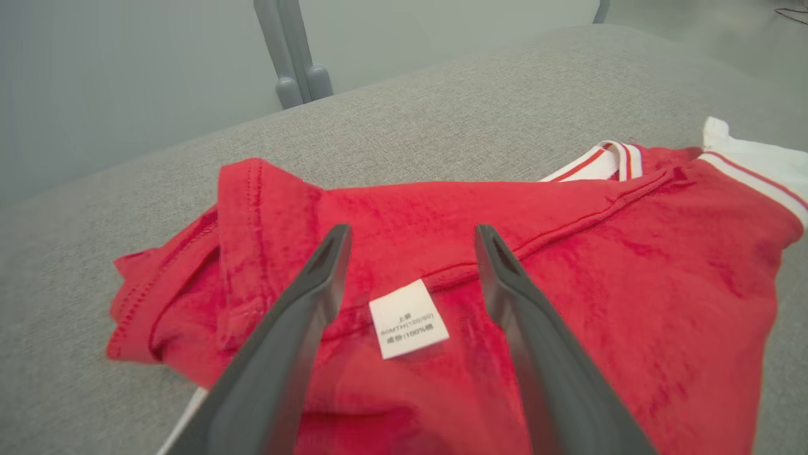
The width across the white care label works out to 2.5 centimeters.
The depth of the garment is 16.6 centimeters.
